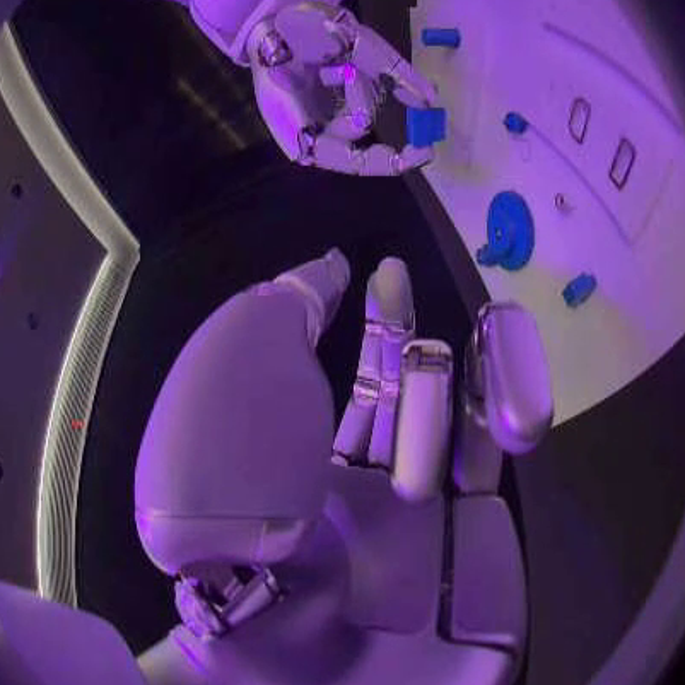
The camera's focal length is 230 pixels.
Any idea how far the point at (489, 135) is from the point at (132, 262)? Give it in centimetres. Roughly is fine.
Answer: I'd say 198 centimetres.
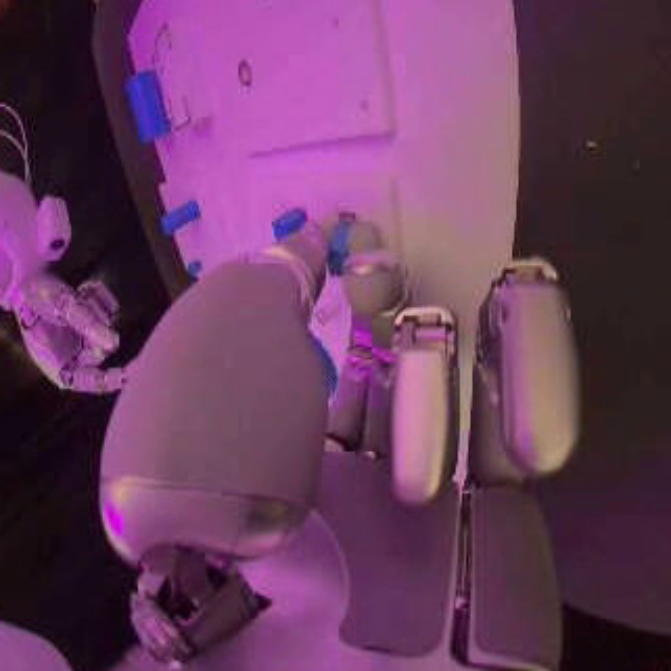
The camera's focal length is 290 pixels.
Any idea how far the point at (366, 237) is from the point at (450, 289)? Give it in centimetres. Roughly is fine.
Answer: I'd say 5 centimetres.
